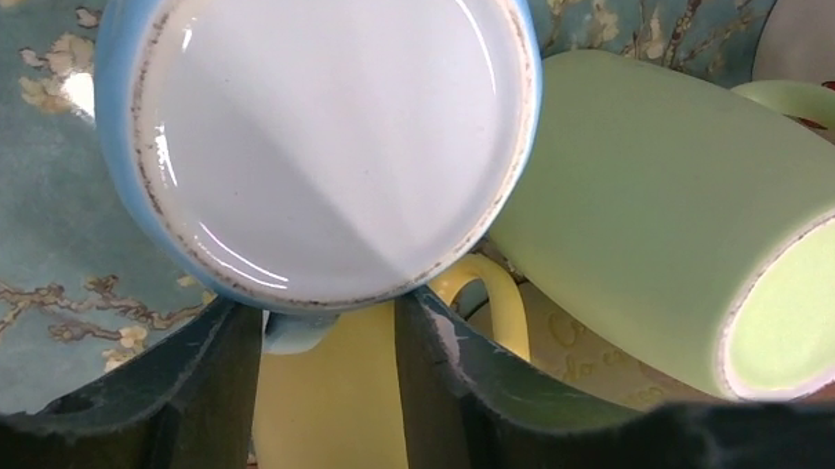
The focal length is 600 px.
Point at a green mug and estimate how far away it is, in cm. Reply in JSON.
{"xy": [700, 226], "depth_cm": 13.3}
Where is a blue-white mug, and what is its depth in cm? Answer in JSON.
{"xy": [318, 53], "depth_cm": 9.5}
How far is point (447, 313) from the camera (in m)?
0.11
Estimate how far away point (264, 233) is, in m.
0.10
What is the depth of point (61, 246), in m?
0.19
